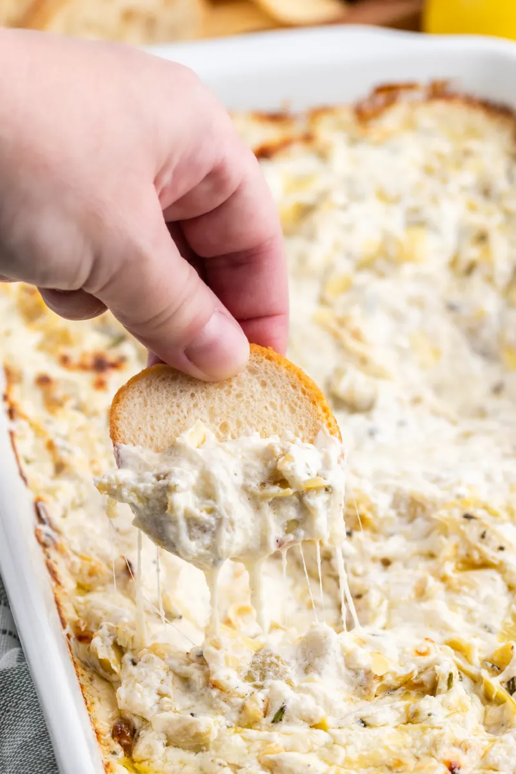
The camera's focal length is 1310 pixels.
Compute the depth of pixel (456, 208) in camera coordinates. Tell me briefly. Roughly 486mm.
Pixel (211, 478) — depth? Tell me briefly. I'd estimate 319mm.
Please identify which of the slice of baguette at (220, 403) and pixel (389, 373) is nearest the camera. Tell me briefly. Pretty sure it's the slice of baguette at (220, 403).
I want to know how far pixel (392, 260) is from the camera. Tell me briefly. Looks like 472mm.
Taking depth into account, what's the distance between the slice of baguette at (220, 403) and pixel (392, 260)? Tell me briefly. Just about 150mm.
